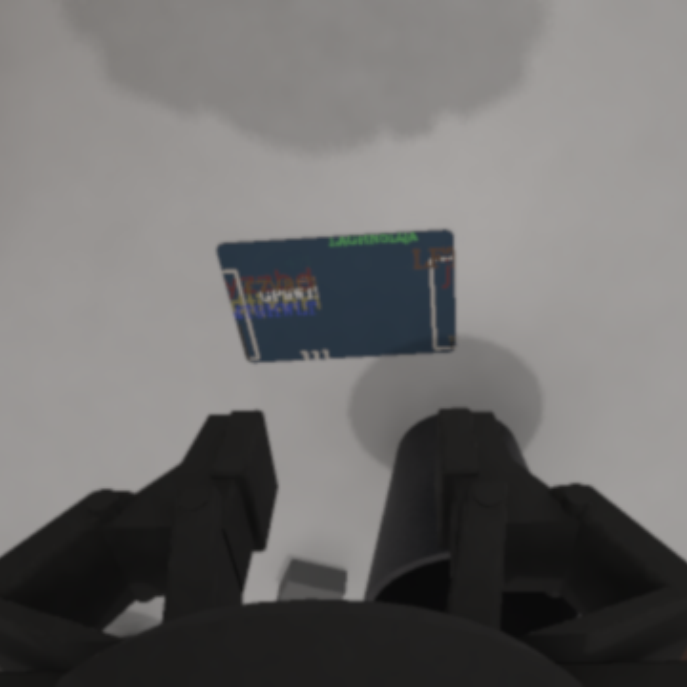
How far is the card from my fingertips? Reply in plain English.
The card is 0.110 metres away.
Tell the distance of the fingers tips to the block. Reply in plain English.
The block is 0.222 metres away.
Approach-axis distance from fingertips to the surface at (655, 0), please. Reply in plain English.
About 0.108 metres.
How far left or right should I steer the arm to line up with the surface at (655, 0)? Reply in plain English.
It's 0.084 metres to the right.
